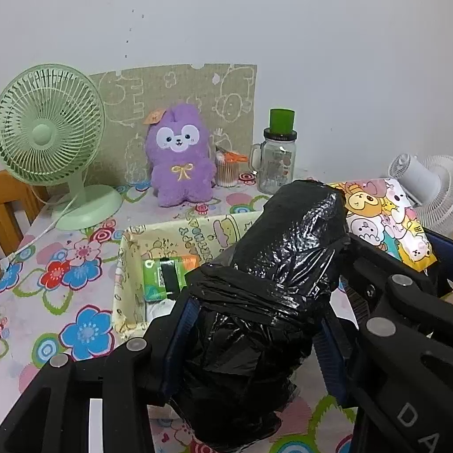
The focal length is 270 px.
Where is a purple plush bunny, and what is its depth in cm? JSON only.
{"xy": [182, 158], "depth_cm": 51.9}
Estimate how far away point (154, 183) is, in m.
0.53
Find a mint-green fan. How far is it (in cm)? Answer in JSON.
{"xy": [49, 131], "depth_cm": 31.6}
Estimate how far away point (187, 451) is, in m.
0.18
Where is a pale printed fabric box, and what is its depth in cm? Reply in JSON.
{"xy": [128, 267], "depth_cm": 27.1}
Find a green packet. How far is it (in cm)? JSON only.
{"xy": [159, 274], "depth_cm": 31.3}
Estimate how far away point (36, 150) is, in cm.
32.0
